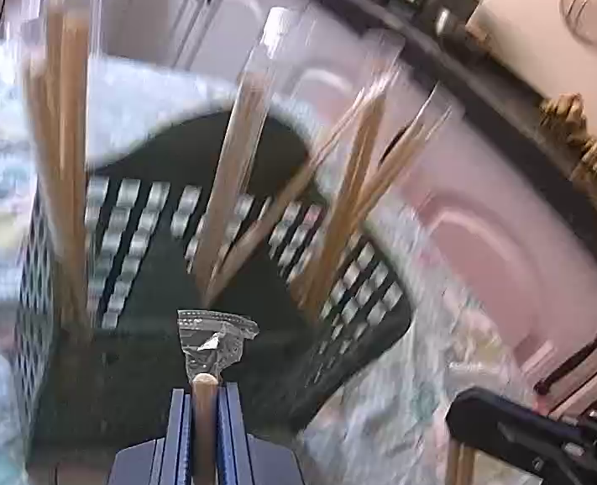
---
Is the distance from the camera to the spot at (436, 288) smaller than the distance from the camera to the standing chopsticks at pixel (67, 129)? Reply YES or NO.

NO.

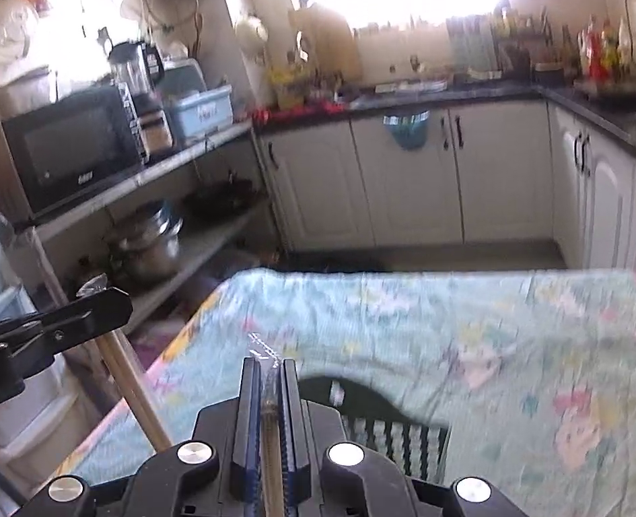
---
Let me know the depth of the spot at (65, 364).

I'd estimate 94 centimetres.

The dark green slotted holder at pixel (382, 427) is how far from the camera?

It's 29 centimetres away.

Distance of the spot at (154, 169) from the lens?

Estimated at 118 centimetres.

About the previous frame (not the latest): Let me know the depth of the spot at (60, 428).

Approximately 20 centimetres.

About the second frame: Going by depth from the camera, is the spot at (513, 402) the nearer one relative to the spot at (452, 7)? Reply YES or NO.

YES.

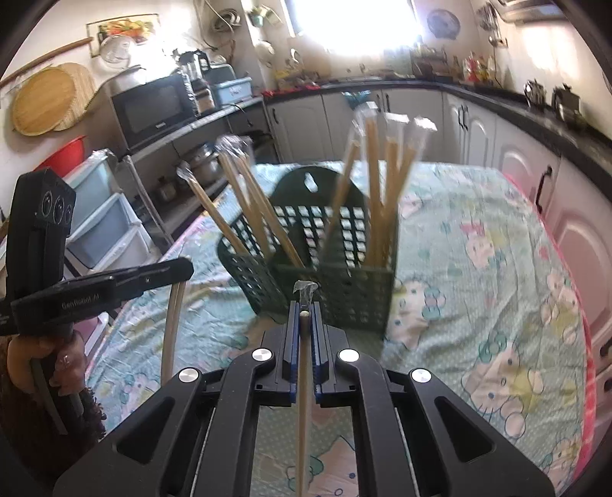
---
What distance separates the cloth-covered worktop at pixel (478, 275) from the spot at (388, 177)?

21 centimetres or so.

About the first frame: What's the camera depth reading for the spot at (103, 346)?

It's about 17 centimetres away.

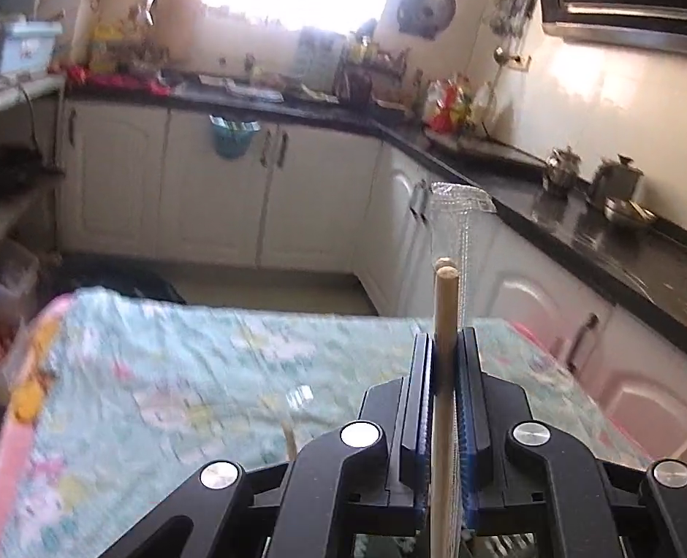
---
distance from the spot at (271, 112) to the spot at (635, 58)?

Somewhere around 129 centimetres.

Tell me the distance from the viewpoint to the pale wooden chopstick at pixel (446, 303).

I'd estimate 11 centimetres.

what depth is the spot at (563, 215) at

I'd estimate 96 centimetres.

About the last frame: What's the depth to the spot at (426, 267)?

Estimated at 134 centimetres.

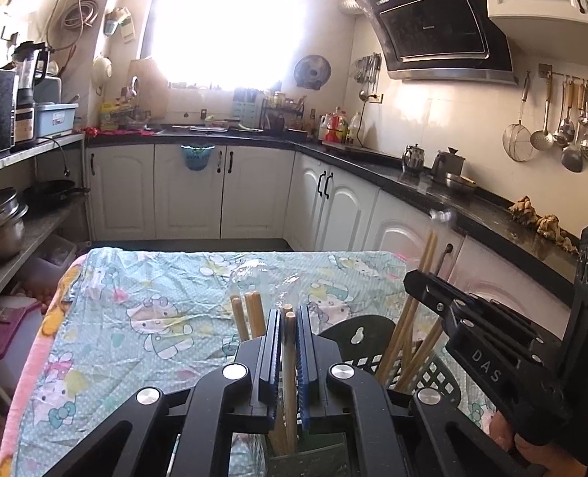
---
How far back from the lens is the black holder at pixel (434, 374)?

Depth: 22 centimetres.

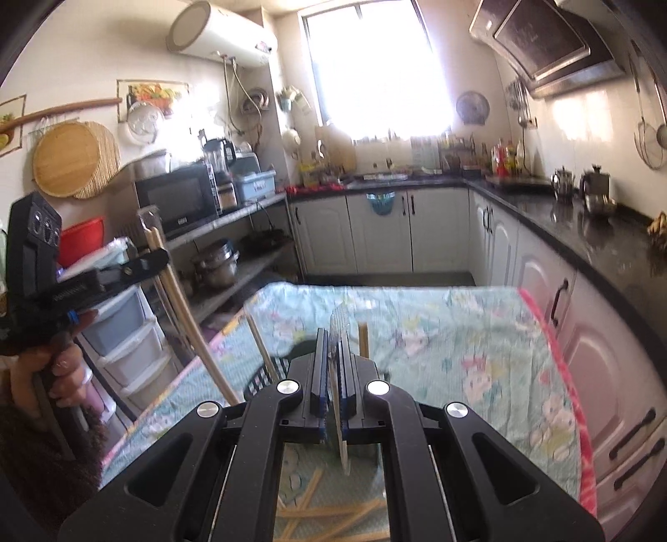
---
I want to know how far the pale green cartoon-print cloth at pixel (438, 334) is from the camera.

Estimated at 48 centimetres.

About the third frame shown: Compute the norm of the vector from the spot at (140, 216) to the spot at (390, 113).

Around 162 centimetres, point to point.

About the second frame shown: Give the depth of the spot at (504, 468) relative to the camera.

Maybe 34 centimetres.

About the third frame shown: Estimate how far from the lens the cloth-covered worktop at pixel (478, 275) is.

About 25 centimetres.

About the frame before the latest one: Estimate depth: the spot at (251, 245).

The depth is 175 centimetres.

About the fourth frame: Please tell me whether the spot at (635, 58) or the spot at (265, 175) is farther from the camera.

The spot at (265, 175) is deeper.

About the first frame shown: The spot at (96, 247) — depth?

About 23 centimetres.

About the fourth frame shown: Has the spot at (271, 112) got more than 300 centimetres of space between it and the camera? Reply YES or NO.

NO.

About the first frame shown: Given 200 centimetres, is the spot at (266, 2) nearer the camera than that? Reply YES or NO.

YES.

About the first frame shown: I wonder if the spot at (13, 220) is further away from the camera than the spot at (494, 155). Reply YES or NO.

NO.

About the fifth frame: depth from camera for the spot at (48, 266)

82 centimetres from the camera.

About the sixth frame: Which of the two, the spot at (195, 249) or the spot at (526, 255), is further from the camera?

Looks like the spot at (195, 249).

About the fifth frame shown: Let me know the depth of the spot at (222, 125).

179 centimetres.

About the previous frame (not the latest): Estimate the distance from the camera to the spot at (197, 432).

I'd say 5 centimetres.

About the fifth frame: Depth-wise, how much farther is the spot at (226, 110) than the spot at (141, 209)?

43 centimetres, approximately.

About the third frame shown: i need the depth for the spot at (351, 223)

Around 24 centimetres.

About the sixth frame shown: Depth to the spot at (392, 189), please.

Close to 155 centimetres.

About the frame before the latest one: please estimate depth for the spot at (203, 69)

Estimated at 173 centimetres.

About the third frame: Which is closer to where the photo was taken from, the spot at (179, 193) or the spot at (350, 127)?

The spot at (179, 193), it seems.

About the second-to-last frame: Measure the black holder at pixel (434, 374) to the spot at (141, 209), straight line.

approx 163 centimetres

